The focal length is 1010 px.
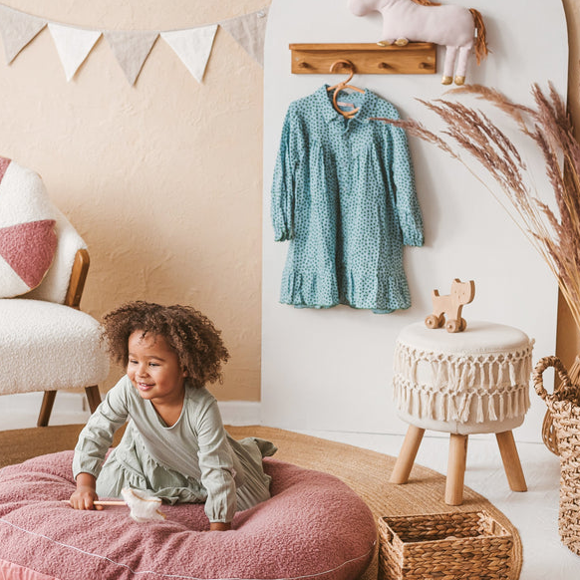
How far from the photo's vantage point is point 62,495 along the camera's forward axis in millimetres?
2225

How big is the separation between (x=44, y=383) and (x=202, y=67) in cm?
115

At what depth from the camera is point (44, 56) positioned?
3222 mm

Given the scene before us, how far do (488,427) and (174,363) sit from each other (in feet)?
3.00

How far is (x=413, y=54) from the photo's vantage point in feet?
9.93

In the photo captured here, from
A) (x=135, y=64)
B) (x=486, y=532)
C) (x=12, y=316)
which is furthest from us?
(x=135, y=64)

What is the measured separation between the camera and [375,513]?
2538 mm

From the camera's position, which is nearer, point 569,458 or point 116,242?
point 569,458

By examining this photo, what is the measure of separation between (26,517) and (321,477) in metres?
0.69

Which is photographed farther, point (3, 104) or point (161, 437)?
point (3, 104)

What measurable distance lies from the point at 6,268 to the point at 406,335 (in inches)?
46.2

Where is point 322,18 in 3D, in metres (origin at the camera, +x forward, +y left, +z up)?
(3.06, -0.10, 0.82)

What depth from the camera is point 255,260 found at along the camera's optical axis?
3.27 m

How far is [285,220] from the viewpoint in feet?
10.2

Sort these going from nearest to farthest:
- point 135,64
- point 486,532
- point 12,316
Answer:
point 486,532 < point 12,316 < point 135,64

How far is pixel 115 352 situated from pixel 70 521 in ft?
1.33

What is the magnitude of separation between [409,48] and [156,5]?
2.63 ft

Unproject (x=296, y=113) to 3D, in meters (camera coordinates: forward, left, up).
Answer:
(3.08, -0.02, 0.54)

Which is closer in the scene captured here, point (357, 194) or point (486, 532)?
point (486, 532)

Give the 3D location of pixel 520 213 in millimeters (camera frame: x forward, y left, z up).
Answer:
(3051, -690, 228)

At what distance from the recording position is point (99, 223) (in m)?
3.32

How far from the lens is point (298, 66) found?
3.08 m

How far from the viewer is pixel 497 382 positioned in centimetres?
259
